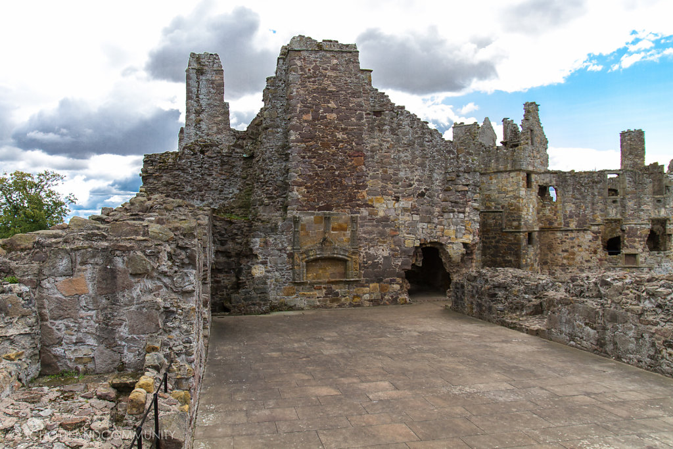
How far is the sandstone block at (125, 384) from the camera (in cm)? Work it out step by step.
Edges: (108, 381), (137, 380)
Real size: about 27.6 cm
Size in pixels = sqrt((137 - 108)^2 + (381 - 380)^2) = 29 px
Focal length: about 480 px
Depth = focal length * real size / size in pixels = 480 * 27.6 / 29 = 456.8 cm
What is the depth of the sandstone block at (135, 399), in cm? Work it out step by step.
Edges: (137, 388), (137, 414)
Real size: about 22.3 cm
Size in pixels = 414 - 388 = 26 px
Depth = focal length * real size / size in pixels = 480 * 22.3 / 26 = 411.7 cm
